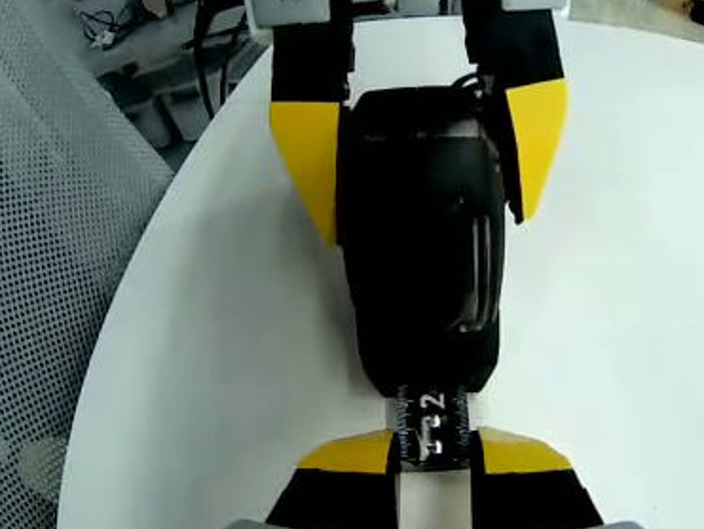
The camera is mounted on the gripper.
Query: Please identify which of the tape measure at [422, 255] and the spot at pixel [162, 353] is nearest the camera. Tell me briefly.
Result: the tape measure at [422, 255]
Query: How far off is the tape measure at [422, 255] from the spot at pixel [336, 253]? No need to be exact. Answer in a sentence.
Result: That's roughly 93 mm.
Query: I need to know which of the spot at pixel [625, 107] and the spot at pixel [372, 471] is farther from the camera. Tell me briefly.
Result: the spot at pixel [625, 107]
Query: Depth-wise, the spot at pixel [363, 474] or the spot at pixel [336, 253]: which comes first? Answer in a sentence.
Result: The nearer one is the spot at pixel [363, 474].
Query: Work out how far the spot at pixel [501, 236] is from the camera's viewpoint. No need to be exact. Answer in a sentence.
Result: The spot at pixel [501, 236] sits about 99 mm away.
